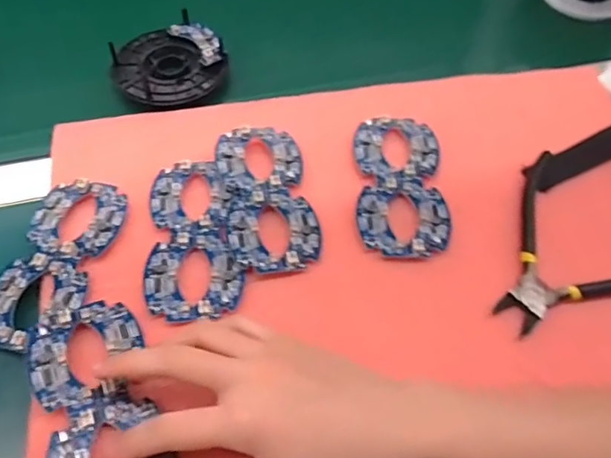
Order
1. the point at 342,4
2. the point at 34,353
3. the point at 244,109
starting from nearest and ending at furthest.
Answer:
the point at 34,353, the point at 244,109, the point at 342,4

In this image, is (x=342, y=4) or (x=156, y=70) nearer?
(x=156, y=70)

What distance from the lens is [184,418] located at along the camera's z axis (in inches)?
10.85

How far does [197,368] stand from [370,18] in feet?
3.582

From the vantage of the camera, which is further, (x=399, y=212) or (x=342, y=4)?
(x=342, y=4)

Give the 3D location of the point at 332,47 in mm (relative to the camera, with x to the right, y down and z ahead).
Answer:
(64, -439, 1271)

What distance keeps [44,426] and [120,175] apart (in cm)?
18.0

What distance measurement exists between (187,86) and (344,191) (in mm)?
175

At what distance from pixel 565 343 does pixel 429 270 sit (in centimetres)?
9.2

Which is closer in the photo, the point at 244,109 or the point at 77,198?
the point at 77,198

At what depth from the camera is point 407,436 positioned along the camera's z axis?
27.7cm

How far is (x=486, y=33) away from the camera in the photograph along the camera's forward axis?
1046mm

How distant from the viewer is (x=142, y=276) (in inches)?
13.98

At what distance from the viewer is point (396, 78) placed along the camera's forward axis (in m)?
1.259

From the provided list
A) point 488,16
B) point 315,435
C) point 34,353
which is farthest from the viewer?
point 488,16

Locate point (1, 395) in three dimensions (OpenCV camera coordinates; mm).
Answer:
(-190, 104, 331)

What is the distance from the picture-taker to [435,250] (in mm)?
376

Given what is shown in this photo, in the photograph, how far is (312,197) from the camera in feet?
1.307

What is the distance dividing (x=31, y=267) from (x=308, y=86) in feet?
3.580

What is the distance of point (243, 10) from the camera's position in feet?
4.074

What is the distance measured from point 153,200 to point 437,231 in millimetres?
205

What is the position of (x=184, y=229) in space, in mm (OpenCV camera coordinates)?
(-86, 0, 376)

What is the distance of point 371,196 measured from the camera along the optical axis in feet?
1.308
